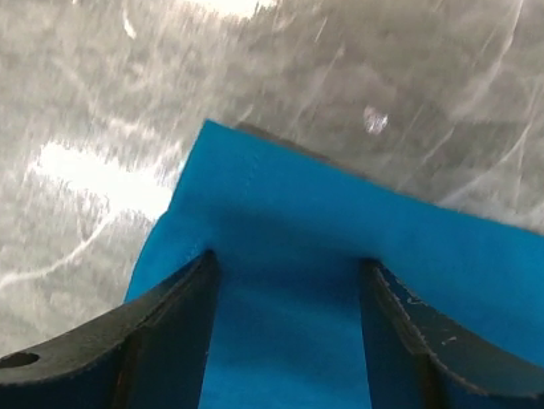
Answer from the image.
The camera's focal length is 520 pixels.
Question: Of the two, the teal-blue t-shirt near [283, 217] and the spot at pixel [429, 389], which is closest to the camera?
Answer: the spot at pixel [429, 389]

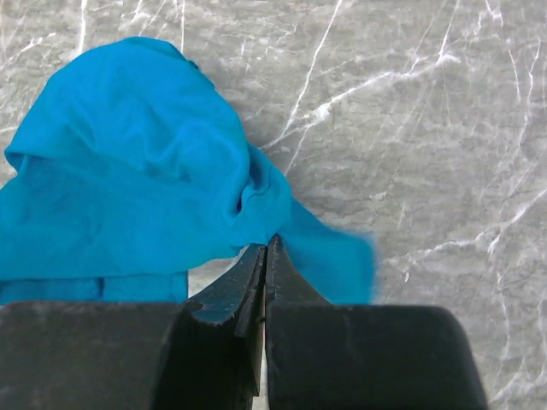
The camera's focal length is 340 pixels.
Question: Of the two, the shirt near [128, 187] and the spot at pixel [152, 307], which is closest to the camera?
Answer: the spot at pixel [152, 307]

